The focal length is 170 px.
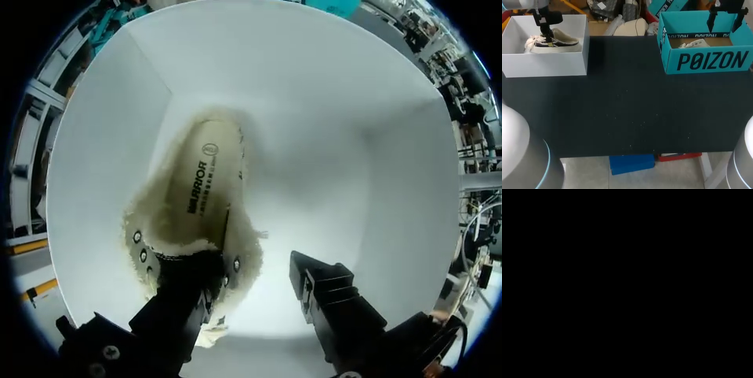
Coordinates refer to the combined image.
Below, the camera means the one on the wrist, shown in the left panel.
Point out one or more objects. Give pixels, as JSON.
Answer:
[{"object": "shoe", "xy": [197, 197]}]

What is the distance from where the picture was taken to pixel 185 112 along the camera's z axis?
169 millimetres

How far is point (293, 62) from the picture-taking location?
11.1 cm

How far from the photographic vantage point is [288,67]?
118 mm

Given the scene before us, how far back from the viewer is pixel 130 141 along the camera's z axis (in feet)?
0.425

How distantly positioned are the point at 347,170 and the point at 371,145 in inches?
2.71

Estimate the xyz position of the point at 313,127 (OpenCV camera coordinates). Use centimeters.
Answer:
(7.2, -8.1, 18.5)

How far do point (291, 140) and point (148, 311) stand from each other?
196 mm

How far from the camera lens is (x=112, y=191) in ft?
0.383

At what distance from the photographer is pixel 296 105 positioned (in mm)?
179

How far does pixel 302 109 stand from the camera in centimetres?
18.4

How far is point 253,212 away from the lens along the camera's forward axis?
176 millimetres

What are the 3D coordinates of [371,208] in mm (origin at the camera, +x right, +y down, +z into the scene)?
(161, 20, 187)

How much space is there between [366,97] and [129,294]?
0.358 m

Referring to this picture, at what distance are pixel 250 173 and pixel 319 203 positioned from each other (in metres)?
0.088
